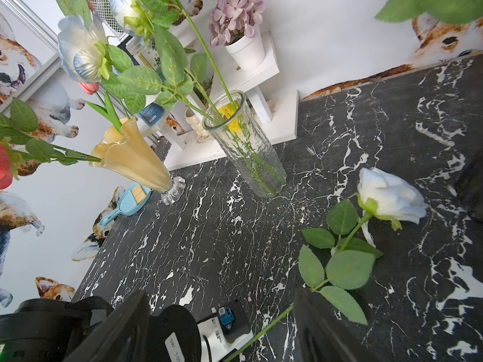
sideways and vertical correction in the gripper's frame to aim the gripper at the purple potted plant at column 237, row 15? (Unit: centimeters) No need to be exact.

right 2 centimeters, up 17 centimeters

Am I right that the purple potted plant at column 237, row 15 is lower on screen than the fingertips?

no

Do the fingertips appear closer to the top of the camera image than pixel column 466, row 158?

no

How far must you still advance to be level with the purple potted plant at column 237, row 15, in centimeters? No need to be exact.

34 centimeters

